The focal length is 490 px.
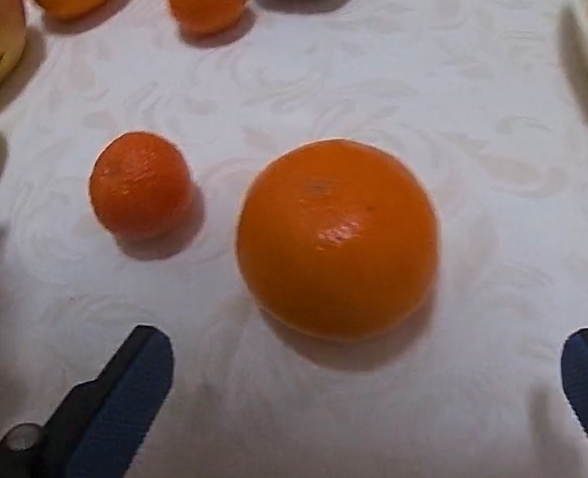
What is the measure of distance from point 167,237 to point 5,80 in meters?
0.139

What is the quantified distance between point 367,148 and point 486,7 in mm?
138

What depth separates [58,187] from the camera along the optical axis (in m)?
0.183

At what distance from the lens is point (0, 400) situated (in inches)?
5.82

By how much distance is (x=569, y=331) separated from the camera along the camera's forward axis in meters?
0.143

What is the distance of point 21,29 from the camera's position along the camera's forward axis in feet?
0.647

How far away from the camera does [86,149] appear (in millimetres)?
189

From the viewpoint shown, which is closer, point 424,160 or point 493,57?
point 424,160

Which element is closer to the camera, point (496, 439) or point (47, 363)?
point (496, 439)

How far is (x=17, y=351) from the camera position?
0.155 m

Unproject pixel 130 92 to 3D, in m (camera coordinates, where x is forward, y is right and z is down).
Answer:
(0.200, -0.073, -0.062)

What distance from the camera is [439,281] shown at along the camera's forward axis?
15.5cm

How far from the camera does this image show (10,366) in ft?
0.502

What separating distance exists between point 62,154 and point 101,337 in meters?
0.082

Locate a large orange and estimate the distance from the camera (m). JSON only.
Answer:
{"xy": [337, 238], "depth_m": 0.118}

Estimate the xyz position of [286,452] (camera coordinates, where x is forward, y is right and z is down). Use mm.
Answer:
(137, -4, 64)

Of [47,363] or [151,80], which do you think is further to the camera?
[151,80]

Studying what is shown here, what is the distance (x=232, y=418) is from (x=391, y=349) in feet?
0.175
